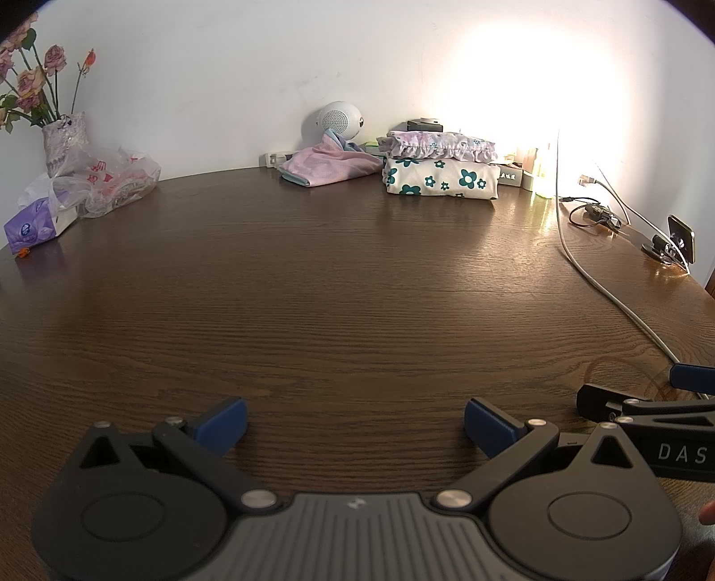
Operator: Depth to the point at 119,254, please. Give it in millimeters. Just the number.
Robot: 312
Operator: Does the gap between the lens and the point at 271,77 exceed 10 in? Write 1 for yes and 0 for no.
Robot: 1
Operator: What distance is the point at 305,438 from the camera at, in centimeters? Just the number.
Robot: 14.7
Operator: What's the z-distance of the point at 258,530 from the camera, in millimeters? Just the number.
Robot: 48
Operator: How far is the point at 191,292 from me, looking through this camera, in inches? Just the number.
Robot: 9.6
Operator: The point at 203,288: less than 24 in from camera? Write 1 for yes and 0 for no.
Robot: 1
